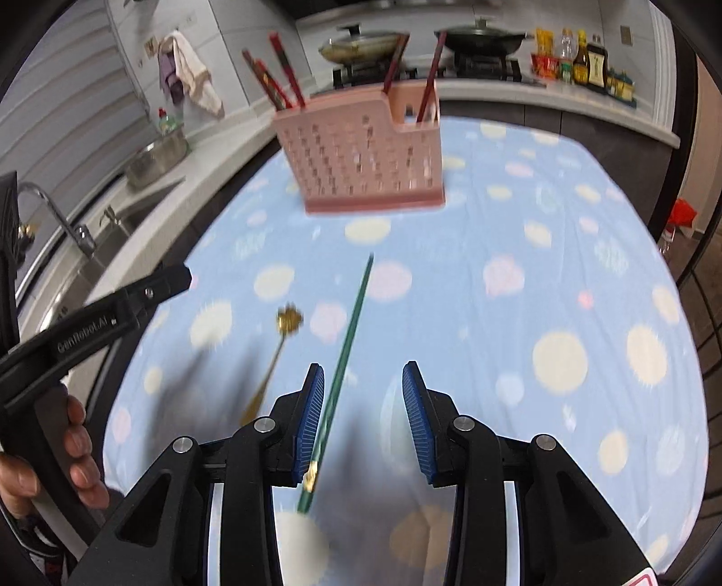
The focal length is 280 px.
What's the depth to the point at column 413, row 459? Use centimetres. 16.4 centimeters, roughly.
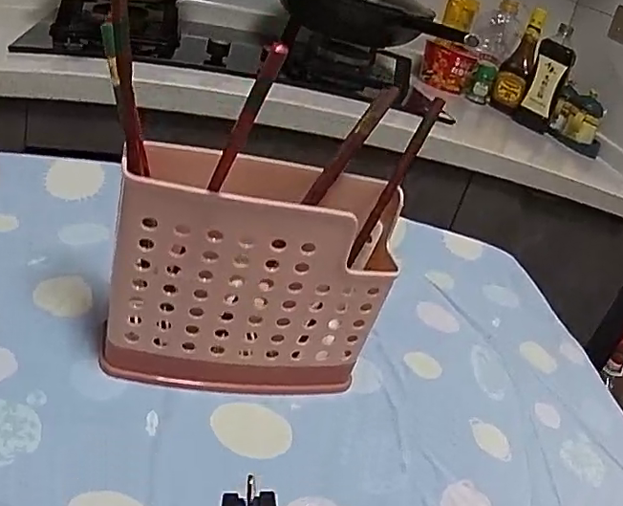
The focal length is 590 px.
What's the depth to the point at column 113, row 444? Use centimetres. 32.0 centimeters, roughly.
